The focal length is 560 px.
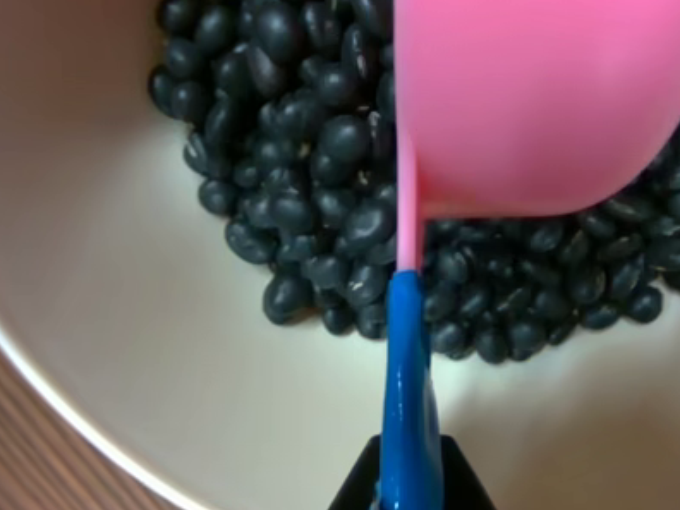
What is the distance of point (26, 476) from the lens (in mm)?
266

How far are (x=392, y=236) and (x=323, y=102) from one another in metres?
0.031

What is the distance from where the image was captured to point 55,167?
0.111 m

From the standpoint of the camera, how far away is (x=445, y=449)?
8.3 centimetres

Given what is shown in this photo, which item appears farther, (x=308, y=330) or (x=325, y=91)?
(x=308, y=330)

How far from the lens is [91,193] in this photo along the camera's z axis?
4.59 inches

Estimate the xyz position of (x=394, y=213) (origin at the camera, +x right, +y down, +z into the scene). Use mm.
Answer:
(12, -9, 116)

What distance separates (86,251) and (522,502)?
10.0 cm

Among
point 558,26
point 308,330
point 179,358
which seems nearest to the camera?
point 558,26

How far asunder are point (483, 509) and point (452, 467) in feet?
0.036

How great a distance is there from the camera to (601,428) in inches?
4.55

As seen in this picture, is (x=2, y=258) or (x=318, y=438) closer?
(x=2, y=258)

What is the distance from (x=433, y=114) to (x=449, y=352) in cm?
7.2

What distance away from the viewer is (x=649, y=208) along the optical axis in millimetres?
112

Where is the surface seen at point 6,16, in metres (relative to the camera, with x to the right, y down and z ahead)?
(-0.055, -0.040, 0.100)

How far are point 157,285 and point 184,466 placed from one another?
0.038m

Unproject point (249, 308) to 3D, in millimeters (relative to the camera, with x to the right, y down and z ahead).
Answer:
(-21, 13, 137)

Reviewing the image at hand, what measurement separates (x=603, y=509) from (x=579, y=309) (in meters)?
0.045

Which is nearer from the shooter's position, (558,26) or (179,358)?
(558,26)

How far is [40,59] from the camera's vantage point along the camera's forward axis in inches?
4.22

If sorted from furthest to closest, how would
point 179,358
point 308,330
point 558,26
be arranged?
point 308,330 → point 179,358 → point 558,26

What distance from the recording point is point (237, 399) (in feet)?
0.398

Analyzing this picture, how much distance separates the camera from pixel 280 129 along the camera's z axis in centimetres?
11.4
